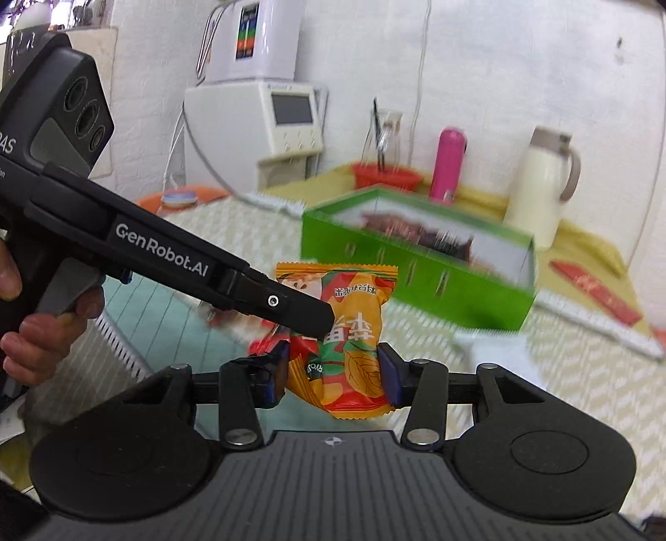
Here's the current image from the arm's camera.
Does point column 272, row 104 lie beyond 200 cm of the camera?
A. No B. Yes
A.
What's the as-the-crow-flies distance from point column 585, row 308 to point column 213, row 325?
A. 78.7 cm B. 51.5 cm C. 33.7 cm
B.
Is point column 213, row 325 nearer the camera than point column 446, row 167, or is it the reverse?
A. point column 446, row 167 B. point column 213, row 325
B.
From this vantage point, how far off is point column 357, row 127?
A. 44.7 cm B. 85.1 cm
B.
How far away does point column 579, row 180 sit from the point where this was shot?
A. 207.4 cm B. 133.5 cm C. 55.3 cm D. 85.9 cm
C.
